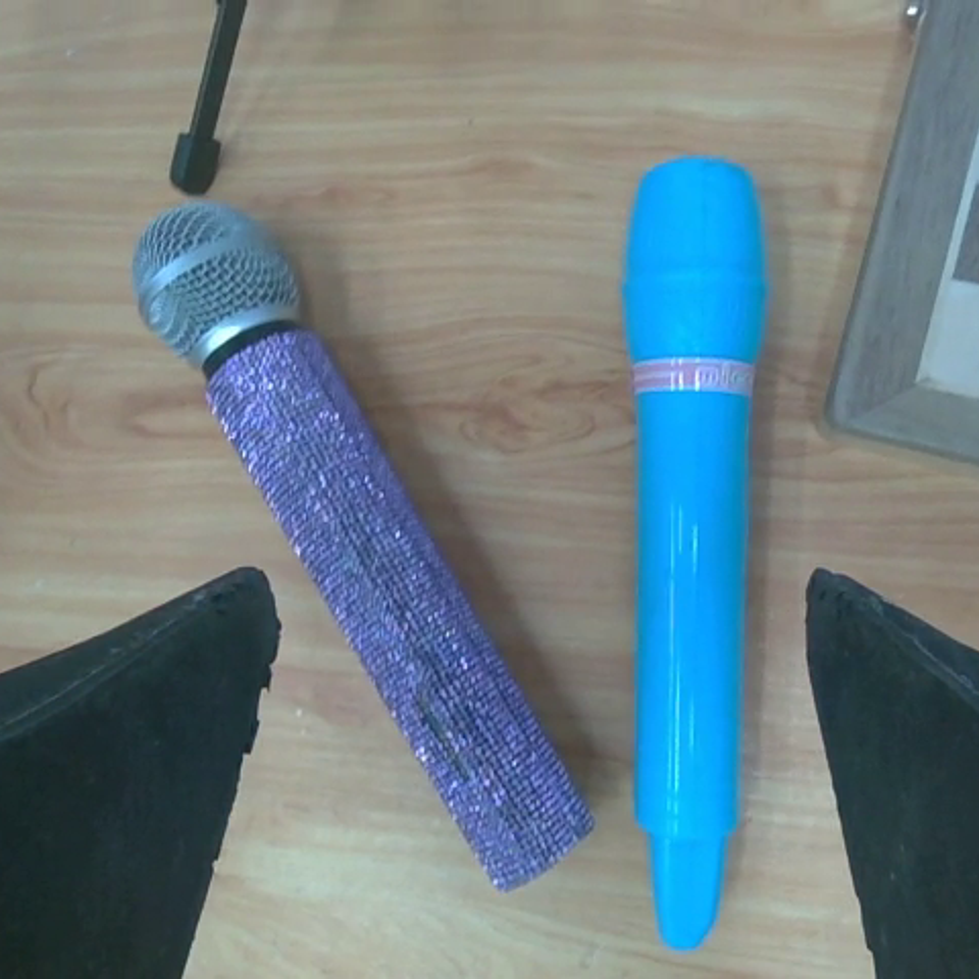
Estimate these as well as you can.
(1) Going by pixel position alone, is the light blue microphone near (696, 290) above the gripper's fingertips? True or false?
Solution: True.
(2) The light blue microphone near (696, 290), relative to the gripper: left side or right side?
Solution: right
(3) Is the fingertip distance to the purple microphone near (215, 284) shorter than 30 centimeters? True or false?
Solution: True.
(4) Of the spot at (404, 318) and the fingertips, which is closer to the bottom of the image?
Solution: The fingertips.
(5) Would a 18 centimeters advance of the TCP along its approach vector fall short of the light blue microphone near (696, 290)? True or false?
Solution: False.
